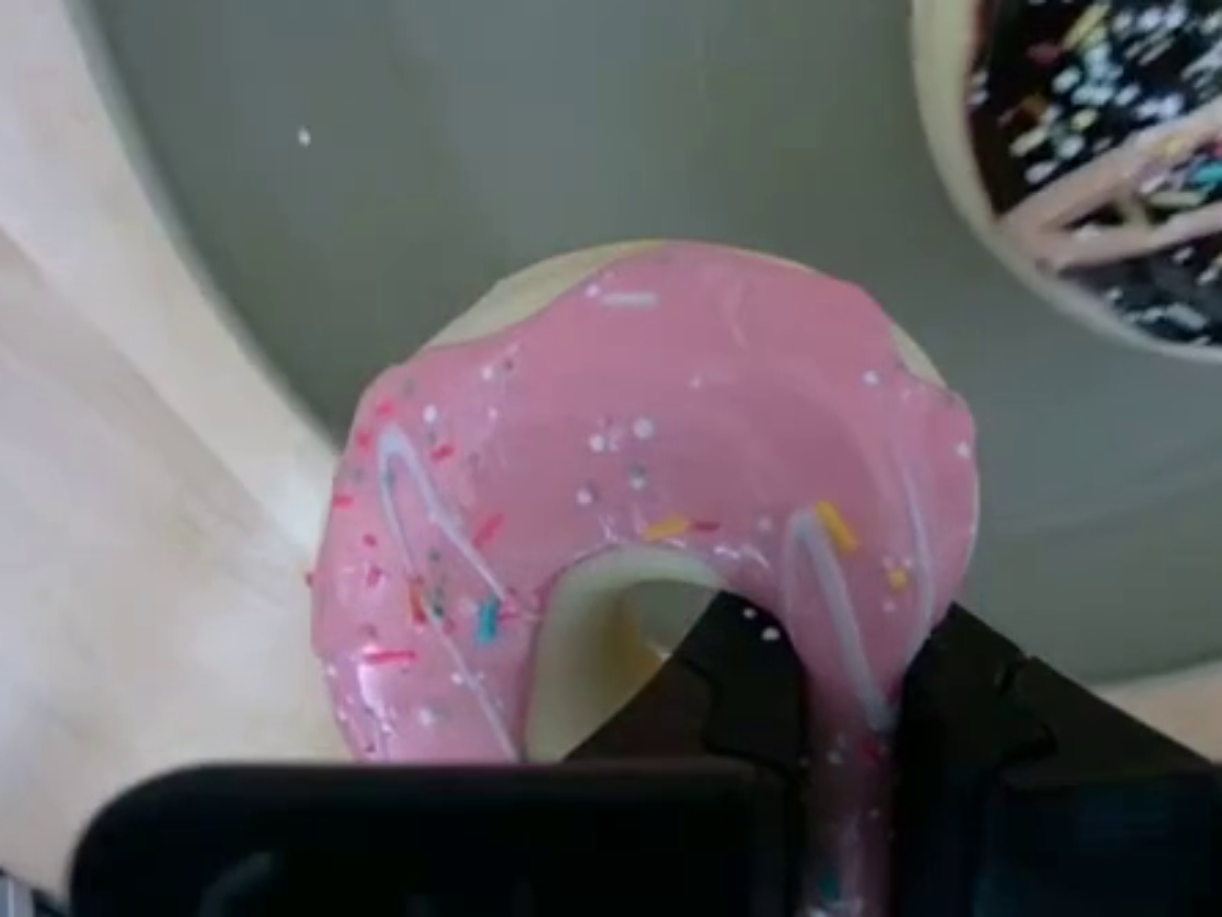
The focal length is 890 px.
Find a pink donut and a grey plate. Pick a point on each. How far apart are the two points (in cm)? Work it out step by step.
Pink donut: pixel (701, 418), depth ≈ 8.2 cm
Grey plate: pixel (558, 89), depth ≈ 11.3 cm
Offset across the image ≈ 4.7 cm
Depth offset = 11.3 - 8.2 = 3.1 cm
Total distance = sqrt(offset across the image^2 + depth offset^2) = sqrt(4.7^2 + 3.1^2) = 5.6 cm
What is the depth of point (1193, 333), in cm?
10.1
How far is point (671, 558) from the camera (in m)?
0.086
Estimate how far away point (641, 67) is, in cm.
11.1
